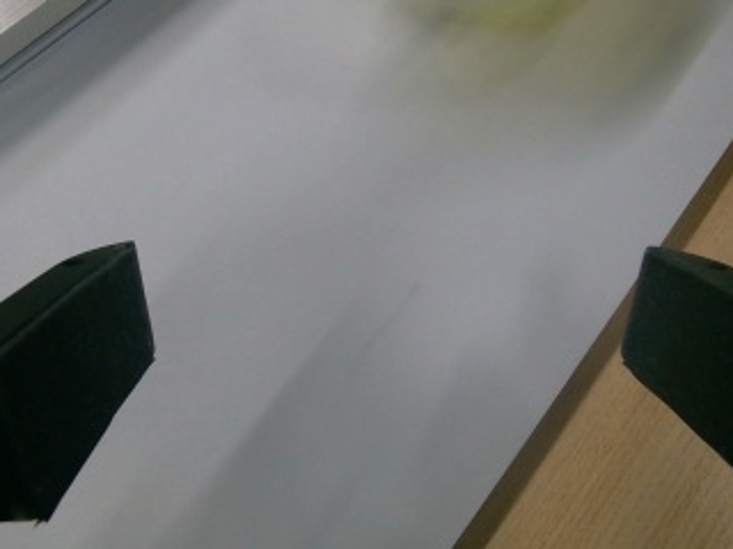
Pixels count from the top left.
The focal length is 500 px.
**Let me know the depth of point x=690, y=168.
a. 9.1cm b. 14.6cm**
b.

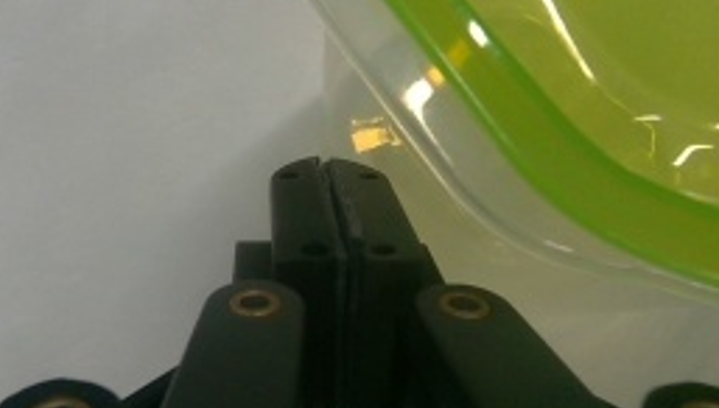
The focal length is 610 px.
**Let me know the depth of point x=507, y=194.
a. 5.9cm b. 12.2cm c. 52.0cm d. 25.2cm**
b.

